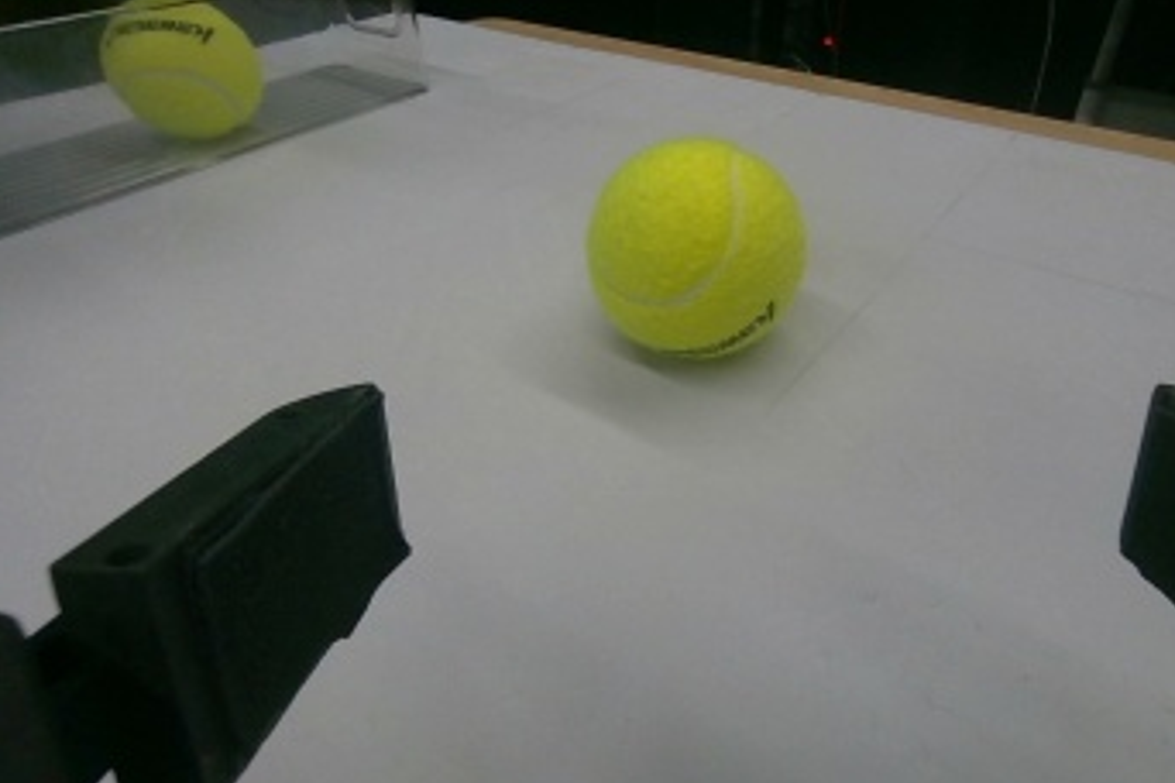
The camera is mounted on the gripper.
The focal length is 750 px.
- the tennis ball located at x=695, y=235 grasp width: 0.061 m
